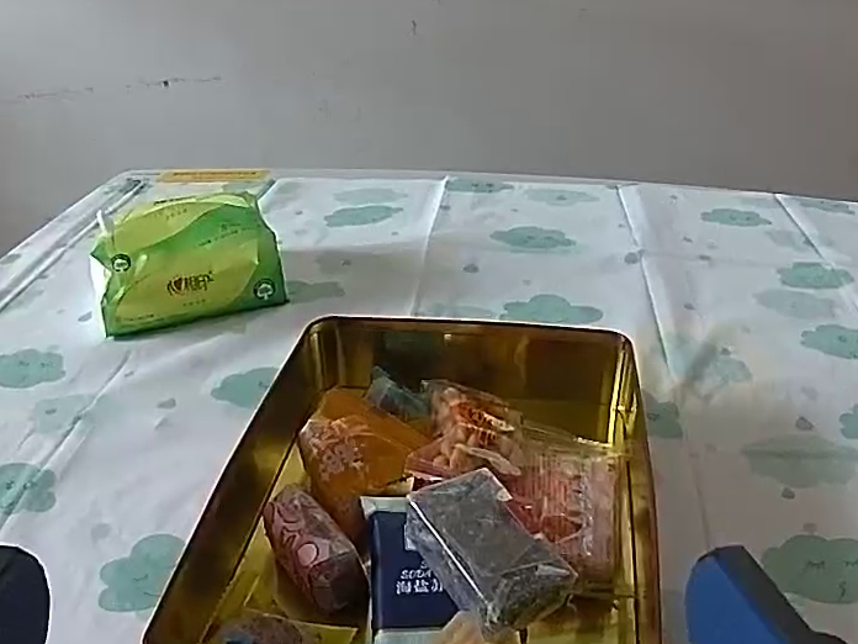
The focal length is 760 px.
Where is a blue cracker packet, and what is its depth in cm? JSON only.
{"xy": [409, 601], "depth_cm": 28.0}
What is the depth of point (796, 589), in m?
0.289
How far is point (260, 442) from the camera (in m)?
0.351
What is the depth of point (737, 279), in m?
0.536
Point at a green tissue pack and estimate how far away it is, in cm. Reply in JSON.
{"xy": [176, 260], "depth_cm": 51.8}
